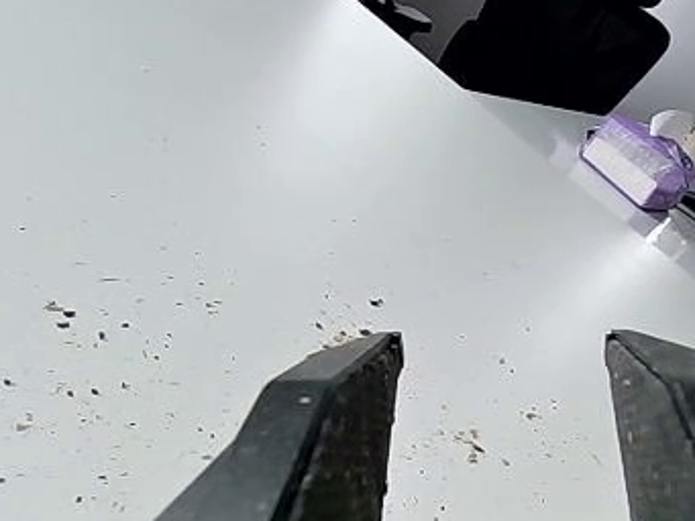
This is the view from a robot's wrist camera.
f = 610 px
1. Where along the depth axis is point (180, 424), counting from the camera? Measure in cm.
Roughly 15.6 cm.
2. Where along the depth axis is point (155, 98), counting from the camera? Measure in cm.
Roughly 28.2 cm.
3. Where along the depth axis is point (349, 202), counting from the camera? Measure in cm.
Roughly 29.0 cm.
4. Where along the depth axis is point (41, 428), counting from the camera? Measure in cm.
Roughly 14.3 cm.
